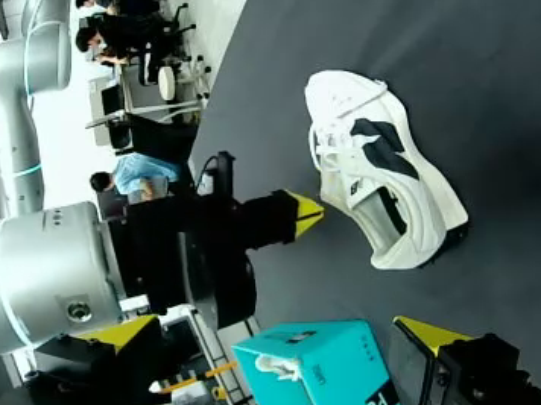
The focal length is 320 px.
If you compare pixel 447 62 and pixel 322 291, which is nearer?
pixel 447 62

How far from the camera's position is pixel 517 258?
0.27 metres

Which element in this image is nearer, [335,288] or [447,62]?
[447,62]

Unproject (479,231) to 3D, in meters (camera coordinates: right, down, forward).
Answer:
(0.238, 0.033, 0.309)

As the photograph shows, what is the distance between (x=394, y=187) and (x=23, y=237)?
332mm

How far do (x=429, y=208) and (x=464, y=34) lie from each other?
0.642ft

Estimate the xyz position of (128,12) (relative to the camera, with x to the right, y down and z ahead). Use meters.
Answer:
(-1.711, -2.267, 3.081)

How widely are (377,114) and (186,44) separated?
11.332 feet

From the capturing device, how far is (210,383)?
104.25 inches

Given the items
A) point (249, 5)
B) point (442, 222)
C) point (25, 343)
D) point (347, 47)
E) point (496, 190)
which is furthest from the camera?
point (249, 5)

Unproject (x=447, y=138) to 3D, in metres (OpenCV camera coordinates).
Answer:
(0.201, -0.073, 0.321)

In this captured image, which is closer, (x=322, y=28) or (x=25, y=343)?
(x=25, y=343)

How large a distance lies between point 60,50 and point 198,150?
671mm

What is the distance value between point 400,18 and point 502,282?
336 millimetres

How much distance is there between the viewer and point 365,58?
1.280ft

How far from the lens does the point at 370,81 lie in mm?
380

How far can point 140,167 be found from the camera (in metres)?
2.48

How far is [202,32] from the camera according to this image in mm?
2721

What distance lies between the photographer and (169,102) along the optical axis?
3419mm

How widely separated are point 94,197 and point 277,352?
3.33 metres

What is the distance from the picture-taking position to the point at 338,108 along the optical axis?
1.220 ft

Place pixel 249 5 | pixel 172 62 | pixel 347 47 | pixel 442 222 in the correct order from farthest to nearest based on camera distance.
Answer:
pixel 172 62
pixel 249 5
pixel 347 47
pixel 442 222

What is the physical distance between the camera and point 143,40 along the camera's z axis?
9.442 feet
